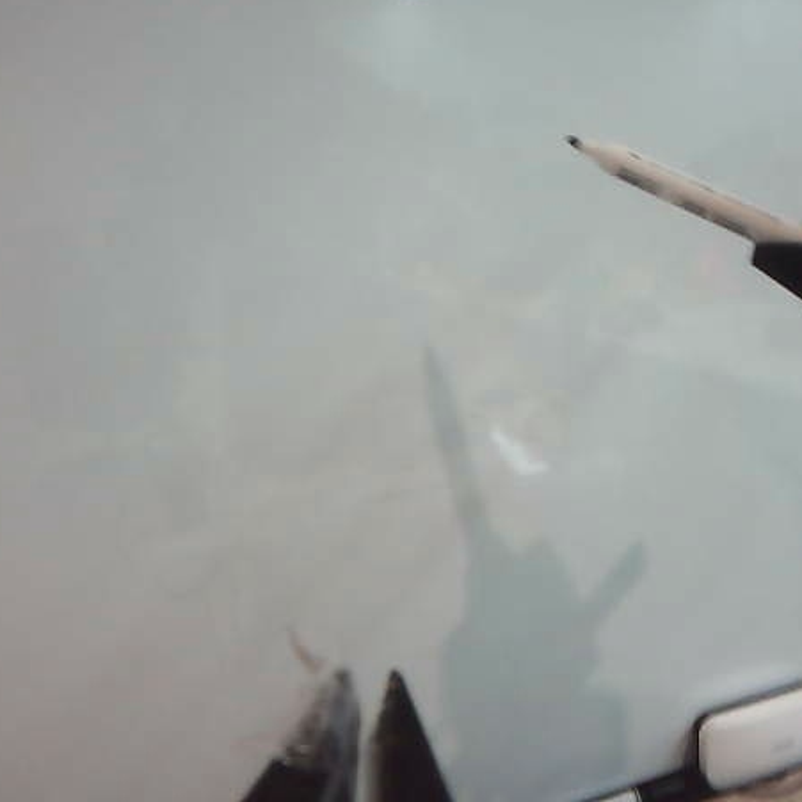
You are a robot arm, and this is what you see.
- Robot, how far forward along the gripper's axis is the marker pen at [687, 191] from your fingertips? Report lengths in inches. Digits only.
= 12.2
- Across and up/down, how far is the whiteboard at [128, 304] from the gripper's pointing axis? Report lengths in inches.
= left: 6.9, down: 4.3
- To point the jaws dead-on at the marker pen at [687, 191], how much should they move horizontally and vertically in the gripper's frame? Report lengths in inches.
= right: 4.7, down: 1.1
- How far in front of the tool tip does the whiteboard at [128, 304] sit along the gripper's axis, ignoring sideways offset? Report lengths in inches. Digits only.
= 14.3
